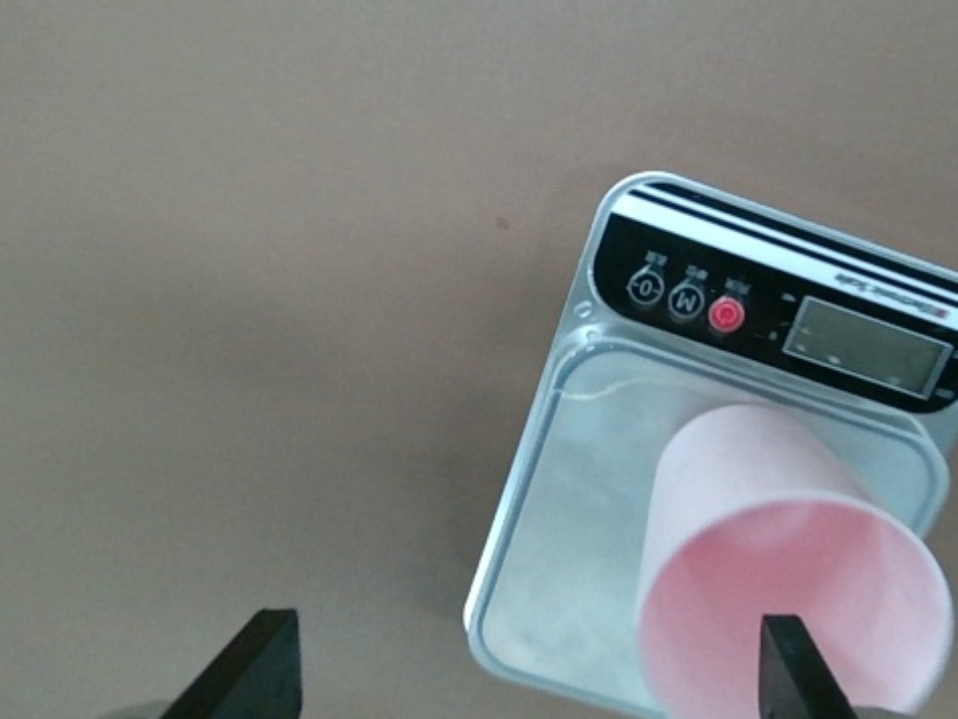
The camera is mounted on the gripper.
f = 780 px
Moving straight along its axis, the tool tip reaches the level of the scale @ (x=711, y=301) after 0.10 m.
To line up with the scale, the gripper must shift right.
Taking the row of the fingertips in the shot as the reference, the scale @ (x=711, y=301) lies above it.
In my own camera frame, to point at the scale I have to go up.
